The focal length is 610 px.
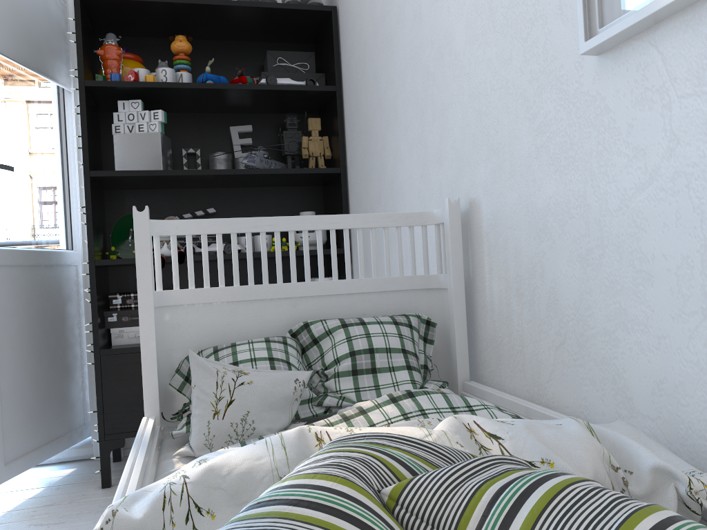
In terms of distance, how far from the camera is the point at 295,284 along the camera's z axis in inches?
52.4

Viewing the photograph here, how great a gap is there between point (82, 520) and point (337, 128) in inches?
61.1

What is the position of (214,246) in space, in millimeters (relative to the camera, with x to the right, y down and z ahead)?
(-510, -86, 2246)

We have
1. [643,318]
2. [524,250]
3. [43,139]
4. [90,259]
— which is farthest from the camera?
[43,139]

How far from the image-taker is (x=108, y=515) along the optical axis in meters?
0.51

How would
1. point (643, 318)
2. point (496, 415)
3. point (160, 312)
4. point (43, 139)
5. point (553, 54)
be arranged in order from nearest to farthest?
point (643, 318) → point (496, 415) → point (553, 54) → point (160, 312) → point (43, 139)

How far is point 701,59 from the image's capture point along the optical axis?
0.71 metres

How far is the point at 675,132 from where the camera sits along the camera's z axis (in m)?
0.75

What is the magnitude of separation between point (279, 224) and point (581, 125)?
0.65 m

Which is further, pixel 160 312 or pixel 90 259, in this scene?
pixel 90 259

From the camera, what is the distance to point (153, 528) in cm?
52

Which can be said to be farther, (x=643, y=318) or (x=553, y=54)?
(x=553, y=54)

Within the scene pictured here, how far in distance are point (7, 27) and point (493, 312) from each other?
6.35 ft

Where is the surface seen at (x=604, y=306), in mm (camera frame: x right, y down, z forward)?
(368, 54, 899)

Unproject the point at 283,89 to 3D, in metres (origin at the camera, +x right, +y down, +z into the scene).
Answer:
(-0.26, -0.66, 2.23)

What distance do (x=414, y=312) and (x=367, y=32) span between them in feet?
3.36

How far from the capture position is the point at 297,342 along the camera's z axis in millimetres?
1265

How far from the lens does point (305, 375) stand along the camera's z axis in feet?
3.66

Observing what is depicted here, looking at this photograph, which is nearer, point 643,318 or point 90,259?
point 643,318

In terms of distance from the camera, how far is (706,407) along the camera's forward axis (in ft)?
2.39

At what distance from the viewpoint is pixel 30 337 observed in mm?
2156

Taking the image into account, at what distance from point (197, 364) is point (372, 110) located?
117cm

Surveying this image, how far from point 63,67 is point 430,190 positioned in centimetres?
174
